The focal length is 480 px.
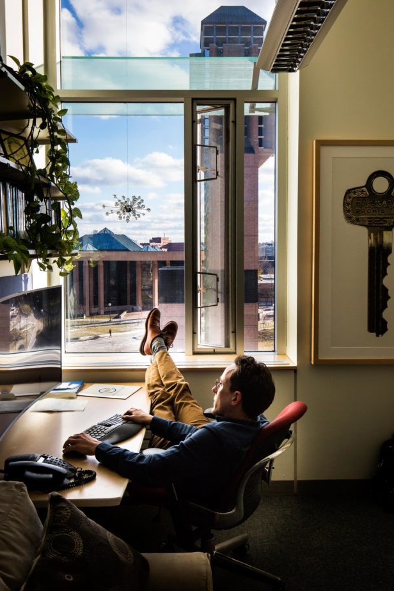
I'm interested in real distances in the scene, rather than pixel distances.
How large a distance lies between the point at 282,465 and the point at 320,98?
217 centimetres

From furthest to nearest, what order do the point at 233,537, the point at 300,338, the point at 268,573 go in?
the point at 300,338, the point at 233,537, the point at 268,573

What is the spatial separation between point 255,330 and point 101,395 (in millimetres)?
1116

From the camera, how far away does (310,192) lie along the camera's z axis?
276cm

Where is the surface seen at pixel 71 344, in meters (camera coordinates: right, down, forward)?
(-0.82, 0.32, 3.12)

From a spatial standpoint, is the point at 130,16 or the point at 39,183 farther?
the point at 130,16

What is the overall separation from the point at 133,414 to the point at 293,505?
129cm

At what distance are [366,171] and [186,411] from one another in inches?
66.6

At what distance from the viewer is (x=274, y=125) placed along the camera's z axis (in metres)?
3.03

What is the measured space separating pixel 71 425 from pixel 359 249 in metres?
1.83

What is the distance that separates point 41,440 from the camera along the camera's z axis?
1899mm

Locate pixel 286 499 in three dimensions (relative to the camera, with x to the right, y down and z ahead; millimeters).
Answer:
(526, 1194, 2810)

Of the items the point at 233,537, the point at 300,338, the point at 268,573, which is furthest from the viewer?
the point at 300,338

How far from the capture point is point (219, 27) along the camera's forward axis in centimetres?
294

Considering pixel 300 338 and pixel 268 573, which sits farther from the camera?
pixel 300 338

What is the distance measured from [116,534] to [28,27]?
277cm

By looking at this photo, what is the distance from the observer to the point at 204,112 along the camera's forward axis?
301 centimetres

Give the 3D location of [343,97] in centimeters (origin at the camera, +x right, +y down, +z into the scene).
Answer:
(84, -114, 270)

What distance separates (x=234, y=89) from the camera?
297 centimetres

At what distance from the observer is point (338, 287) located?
2.77 m

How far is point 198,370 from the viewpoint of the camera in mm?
2829

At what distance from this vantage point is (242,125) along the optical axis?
2.98 metres
